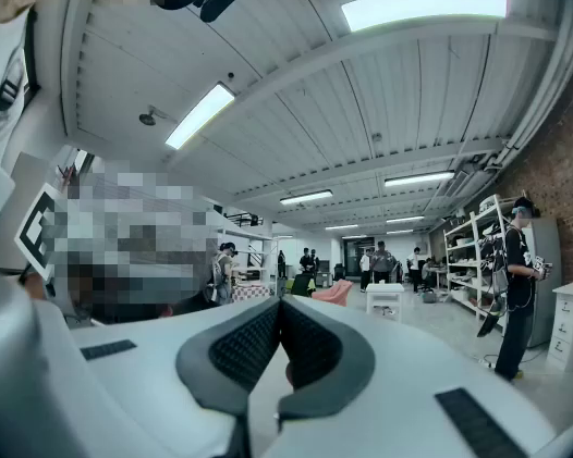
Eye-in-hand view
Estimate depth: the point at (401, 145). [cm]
~201.7 centimetres.

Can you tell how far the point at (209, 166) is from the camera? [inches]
~113.0 inches.

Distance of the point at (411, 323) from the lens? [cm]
~254.6 centimetres.

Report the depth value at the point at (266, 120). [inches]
~71.0 inches.

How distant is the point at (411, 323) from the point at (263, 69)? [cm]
~447.9 centimetres.

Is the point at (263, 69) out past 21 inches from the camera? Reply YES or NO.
YES.

